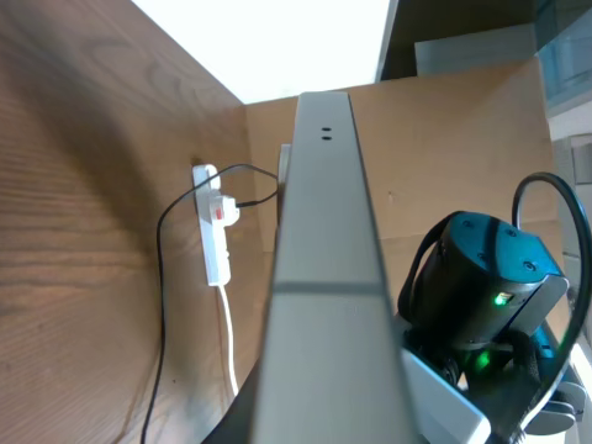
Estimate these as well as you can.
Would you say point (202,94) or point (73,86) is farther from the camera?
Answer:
point (202,94)
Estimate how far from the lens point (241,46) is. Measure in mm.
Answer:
734
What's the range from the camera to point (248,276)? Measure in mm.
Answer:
922
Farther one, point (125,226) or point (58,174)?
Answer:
point (125,226)
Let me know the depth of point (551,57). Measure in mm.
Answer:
3027
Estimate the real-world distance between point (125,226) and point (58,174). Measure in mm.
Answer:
109
